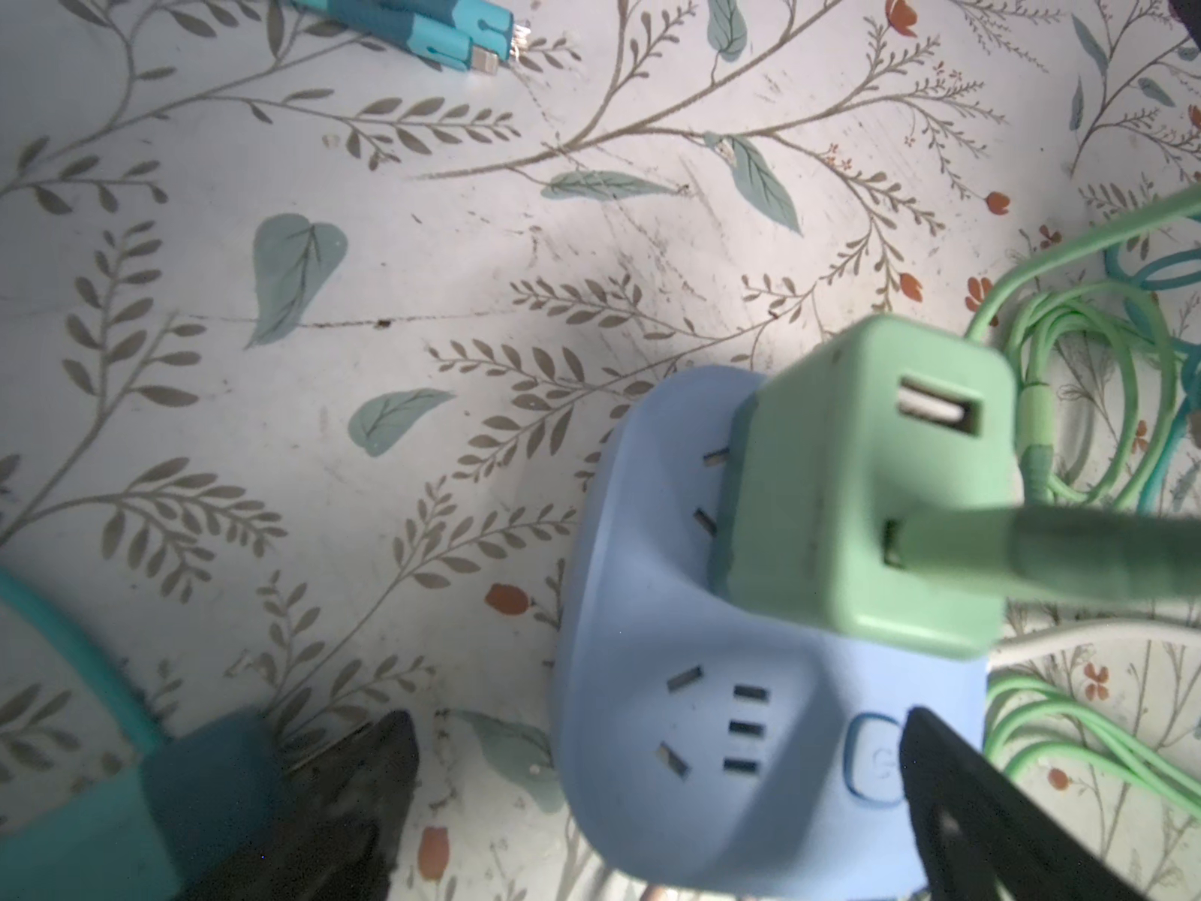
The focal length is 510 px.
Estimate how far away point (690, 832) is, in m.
0.094
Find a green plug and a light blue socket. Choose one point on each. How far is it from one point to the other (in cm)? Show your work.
Green plug: at (863, 483), depth ≈ 6.3 cm
Light blue socket: at (754, 703), depth ≈ 10.2 cm
Offset in the image plane ≈ 4.4 cm
Depth offset = 10.2 - 6.3 = 3.9 cm
Straight-line distance = sqrt(offset in the image plane^2 + depth offset^2) = sqrt(4.4^2 + 3.9^2) = 5.9 cm
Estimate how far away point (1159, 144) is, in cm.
22.4
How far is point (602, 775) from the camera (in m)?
0.092
